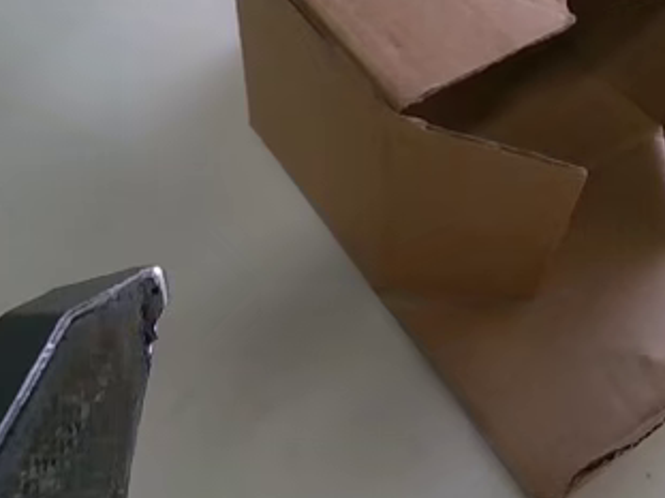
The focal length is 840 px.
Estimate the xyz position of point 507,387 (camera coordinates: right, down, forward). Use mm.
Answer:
(40, 31, 187)

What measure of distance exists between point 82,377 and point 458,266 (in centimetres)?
12.4

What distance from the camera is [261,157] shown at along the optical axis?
22.7 cm

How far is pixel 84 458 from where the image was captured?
0.257 feet

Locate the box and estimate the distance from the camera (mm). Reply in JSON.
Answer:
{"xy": [439, 13], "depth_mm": 168}

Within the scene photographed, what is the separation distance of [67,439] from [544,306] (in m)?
0.143

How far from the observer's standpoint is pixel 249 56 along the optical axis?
21.2cm

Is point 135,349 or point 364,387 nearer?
point 135,349

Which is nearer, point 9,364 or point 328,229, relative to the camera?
point 9,364

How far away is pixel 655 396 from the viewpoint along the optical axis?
0.184 metres

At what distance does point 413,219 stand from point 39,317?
0.361 ft

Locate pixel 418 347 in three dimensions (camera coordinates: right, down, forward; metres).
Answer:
(0.020, 0.023, 0.195)

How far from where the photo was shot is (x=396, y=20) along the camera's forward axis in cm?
16.8

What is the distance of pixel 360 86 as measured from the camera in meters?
0.164

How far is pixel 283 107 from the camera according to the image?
20.6cm

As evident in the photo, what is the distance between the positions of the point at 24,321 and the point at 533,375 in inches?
5.25

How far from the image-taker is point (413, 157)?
163 millimetres

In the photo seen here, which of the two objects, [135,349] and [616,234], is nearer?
[135,349]
